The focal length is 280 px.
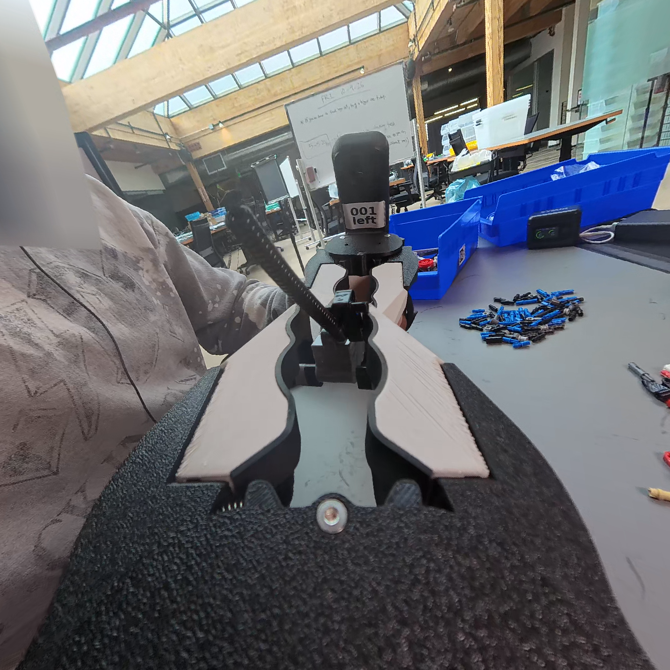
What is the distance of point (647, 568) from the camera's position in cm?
14.0

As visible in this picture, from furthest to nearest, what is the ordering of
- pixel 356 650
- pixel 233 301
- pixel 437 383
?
pixel 233 301 > pixel 437 383 > pixel 356 650

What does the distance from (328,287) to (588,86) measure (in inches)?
270.62

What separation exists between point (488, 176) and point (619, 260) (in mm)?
3059

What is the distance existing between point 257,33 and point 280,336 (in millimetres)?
6155

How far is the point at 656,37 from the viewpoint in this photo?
3452mm

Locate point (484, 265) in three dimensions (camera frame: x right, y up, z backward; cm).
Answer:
(28.3, 13.2, -53.2)

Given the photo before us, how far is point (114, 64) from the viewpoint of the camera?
4.329m

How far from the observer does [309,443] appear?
274mm

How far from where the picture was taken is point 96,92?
14.653 ft

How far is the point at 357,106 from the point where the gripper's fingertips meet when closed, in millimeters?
2583

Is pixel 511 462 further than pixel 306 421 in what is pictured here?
No

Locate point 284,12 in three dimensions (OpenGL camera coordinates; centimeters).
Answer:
(-72.4, 467.1, -406.6)

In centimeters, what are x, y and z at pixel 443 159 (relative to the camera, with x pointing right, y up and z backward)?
(177.6, 287.8, -462.3)

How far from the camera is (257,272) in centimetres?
462.0

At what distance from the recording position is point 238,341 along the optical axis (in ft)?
1.417

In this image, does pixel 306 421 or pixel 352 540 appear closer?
pixel 352 540

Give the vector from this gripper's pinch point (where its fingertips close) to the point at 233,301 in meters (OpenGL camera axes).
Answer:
(-0.151, 0.036, -0.267)

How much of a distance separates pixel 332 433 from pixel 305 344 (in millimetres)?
134

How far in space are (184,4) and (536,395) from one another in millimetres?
7375

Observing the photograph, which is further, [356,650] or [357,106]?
[357,106]

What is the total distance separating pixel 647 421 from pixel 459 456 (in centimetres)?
24.0

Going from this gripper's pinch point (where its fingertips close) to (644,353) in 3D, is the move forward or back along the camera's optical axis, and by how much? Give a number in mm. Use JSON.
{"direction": "forward", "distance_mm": 101}

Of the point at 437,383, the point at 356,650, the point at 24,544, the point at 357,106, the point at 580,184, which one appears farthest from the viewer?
the point at 357,106

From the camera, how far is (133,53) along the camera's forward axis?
4754 mm

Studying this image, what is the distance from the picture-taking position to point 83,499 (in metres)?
0.193

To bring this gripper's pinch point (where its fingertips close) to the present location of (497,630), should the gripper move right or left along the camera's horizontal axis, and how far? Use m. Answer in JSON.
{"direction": "right", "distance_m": 0.023}
